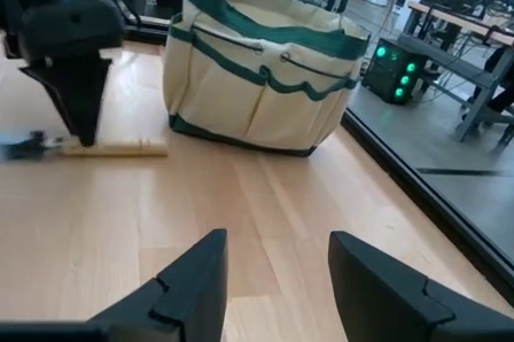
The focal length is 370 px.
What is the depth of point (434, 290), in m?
0.067
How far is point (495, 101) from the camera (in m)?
3.039
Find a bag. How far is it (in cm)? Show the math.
Pixel: (262, 72)
Endpoints: (166, 47), (350, 93)
Apparent size = sqrt((350 - 166)**2 + (93 - 47)**2) = 190 px
Physical size ~ 18.7 cm
Depth = focal length * physical size / apparent size = 370 * 18.7 / 190 = 36.4 cm
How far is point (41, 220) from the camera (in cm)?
26.7
